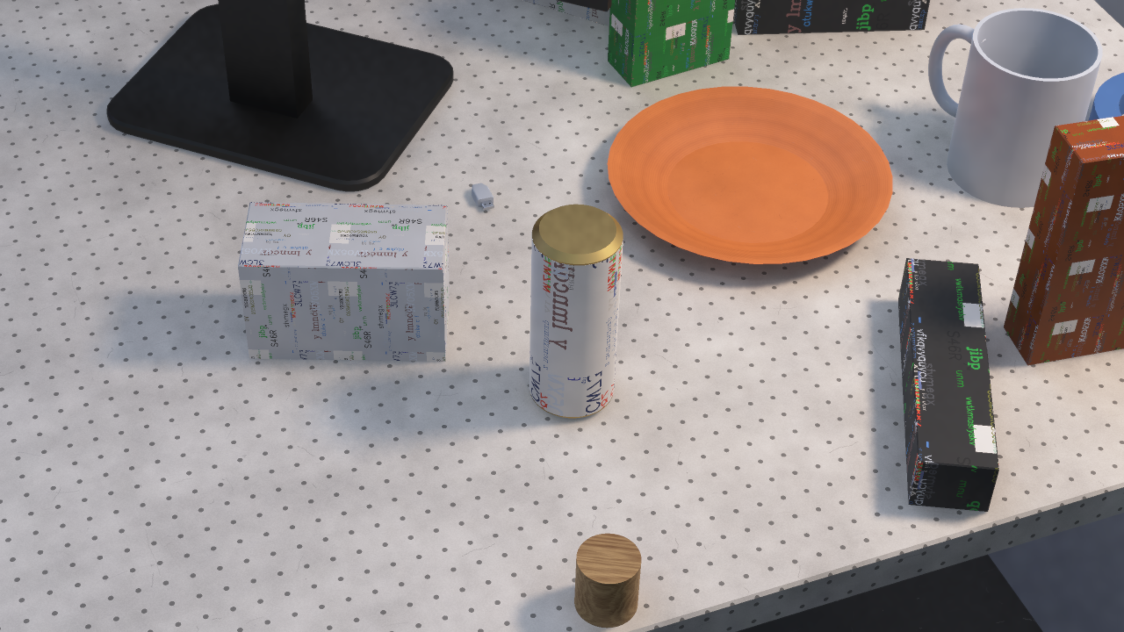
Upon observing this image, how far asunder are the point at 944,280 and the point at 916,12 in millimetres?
343

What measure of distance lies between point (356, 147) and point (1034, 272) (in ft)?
1.581

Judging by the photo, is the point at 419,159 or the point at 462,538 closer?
the point at 462,538

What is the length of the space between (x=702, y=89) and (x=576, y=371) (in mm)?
335

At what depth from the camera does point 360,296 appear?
3.756 feet

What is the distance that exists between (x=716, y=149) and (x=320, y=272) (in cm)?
34.9

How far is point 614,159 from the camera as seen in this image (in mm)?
1306

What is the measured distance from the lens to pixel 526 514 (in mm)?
1092

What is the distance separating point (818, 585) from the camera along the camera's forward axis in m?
1.068

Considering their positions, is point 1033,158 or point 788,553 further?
point 1033,158

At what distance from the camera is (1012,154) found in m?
1.282

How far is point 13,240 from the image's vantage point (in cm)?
126.1

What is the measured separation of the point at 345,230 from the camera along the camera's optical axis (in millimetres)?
1154

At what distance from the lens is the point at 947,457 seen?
1.081m

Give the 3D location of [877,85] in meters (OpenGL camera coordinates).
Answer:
(0.240, 0.176, -1.416)

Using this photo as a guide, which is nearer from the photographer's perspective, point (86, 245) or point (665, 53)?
point (86, 245)

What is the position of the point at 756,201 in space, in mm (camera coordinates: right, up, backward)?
(136, 80, -1304)
